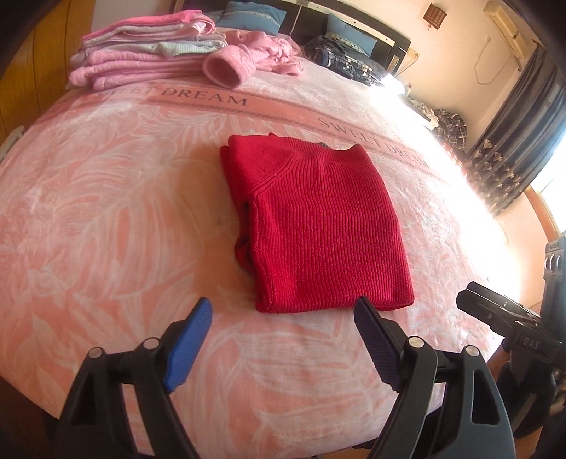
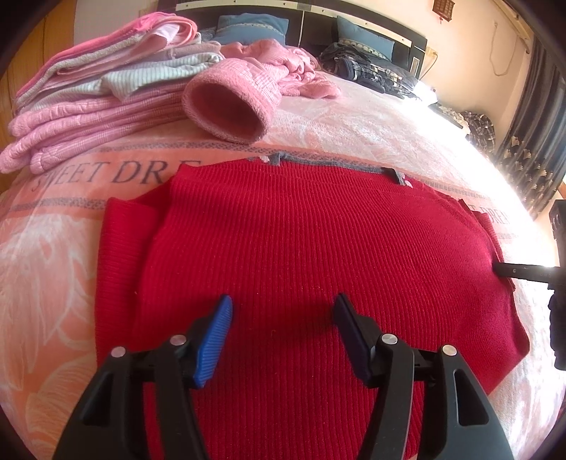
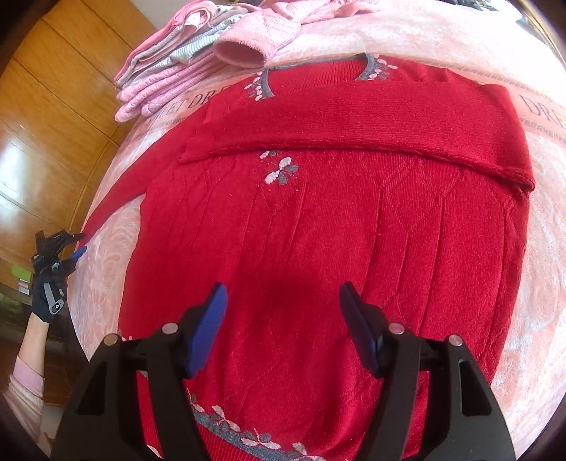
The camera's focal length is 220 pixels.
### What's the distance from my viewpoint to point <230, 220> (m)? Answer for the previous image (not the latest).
0.154

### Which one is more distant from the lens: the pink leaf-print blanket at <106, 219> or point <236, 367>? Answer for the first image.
pink leaf-print blanket at <106, 219>

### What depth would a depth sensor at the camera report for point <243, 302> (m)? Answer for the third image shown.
0.160

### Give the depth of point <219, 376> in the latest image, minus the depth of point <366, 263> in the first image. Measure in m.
-0.074

